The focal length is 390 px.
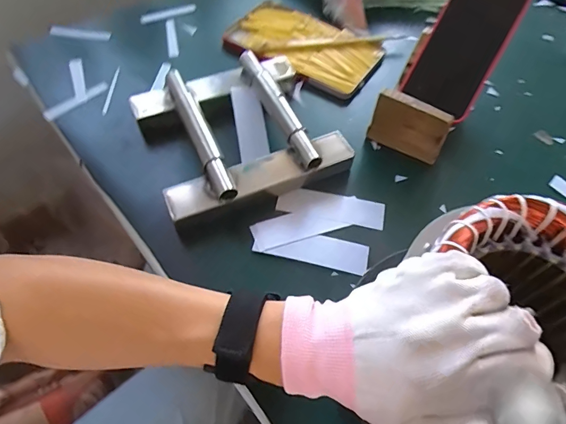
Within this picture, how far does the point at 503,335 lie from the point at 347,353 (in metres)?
0.077

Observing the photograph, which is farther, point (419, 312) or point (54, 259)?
point (54, 259)

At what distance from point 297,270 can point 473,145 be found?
0.844 ft

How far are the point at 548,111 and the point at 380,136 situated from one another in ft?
0.759

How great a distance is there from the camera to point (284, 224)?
39.7 centimetres

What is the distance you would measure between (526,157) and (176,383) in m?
0.485

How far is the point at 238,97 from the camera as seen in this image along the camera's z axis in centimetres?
45.7

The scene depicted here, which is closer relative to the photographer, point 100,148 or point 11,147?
point 100,148

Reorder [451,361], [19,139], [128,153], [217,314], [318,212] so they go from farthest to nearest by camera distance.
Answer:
[19,139] → [128,153] → [318,212] → [217,314] → [451,361]

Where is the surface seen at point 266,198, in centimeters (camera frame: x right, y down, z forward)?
(-1.7, -1.4, 40.3)

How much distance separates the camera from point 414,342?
0.632 feet

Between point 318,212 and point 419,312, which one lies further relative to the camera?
point 318,212

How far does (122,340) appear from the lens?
25.4 centimetres

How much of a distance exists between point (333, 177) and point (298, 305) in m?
0.212

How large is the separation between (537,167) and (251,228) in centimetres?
33.1

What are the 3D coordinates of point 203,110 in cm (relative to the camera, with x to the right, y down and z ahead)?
(-8.9, -11.5, 44.3)

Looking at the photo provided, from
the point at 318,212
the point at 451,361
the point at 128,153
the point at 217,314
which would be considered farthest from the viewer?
the point at 128,153

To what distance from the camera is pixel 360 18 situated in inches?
22.24

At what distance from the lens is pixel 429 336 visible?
0.190m

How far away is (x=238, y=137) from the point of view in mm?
441

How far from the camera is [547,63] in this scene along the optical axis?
1.782 feet

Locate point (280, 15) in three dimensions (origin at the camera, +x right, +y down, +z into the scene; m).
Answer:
(-0.003, -0.283, 0.567)

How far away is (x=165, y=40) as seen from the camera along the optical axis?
0.550m
